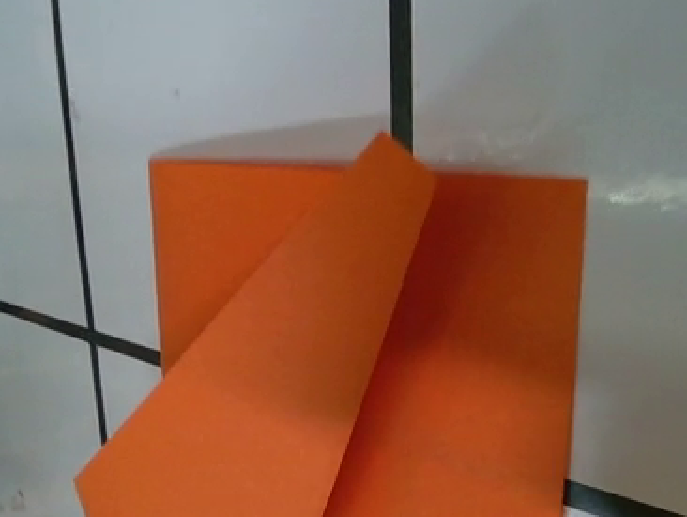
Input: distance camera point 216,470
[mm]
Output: It's 135 millimeters away.
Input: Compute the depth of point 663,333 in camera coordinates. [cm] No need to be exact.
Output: Its depth is about 9 centimeters.
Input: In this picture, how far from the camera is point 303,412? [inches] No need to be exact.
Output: I'd estimate 5 inches.
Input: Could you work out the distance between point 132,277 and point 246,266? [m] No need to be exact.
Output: They're about 0.04 meters apart.
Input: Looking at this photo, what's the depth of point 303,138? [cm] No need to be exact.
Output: Looks like 13 centimeters.
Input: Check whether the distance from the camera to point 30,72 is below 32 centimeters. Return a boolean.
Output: true
